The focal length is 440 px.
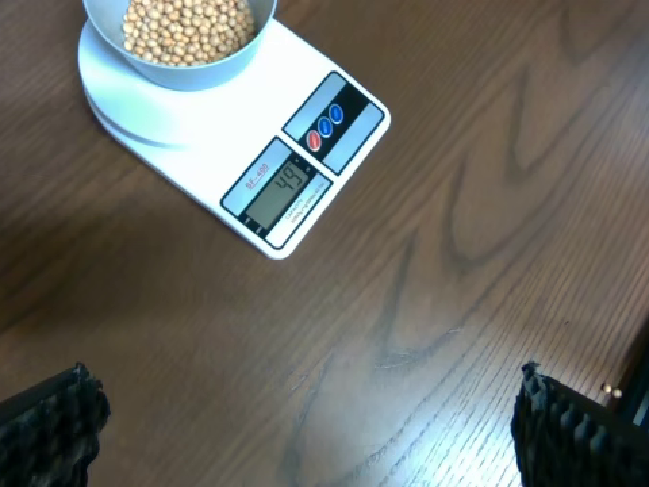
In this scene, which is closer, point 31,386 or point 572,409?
point 572,409

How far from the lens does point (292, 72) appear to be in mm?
339

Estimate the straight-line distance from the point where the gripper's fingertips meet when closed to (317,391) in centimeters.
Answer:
23.0

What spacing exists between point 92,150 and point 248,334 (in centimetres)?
18.2

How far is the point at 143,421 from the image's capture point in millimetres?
292

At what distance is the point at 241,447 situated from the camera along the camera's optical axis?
297mm

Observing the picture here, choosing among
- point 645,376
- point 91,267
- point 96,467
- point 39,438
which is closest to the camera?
point 39,438

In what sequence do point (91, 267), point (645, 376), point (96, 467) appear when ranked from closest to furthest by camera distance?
point (96, 467) < point (91, 267) < point (645, 376)

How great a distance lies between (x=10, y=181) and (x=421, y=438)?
35.3 cm

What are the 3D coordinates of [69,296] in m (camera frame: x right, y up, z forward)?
(-0.179, -0.037, 0.302)

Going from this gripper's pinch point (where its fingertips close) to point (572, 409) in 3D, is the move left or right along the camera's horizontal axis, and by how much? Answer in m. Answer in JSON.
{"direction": "right", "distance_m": 0.049}

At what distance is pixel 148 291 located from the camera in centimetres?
31.0

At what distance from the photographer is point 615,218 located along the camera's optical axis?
38.4cm

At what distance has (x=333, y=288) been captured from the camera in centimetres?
33.1

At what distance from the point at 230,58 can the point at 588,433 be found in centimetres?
26.0

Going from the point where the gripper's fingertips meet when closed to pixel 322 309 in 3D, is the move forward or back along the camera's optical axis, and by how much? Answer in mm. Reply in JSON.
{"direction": "forward", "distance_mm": 232}

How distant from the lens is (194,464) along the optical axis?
0.953 ft

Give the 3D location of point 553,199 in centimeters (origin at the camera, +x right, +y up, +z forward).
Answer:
(19.5, 3.8, 37.8)

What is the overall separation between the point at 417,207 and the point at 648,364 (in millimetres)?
215

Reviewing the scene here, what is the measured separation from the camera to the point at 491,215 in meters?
0.36

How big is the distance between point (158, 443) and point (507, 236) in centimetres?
30.5

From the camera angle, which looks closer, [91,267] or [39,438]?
[39,438]

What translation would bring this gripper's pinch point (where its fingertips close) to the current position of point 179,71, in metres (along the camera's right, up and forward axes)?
(-0.086, 0.139, 0.170)

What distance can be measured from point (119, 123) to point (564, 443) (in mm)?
309

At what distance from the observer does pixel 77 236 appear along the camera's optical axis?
311mm

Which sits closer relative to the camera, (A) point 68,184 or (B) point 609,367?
(A) point 68,184

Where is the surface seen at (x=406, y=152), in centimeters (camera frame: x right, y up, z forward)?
(6.7, 7.6, 36.6)
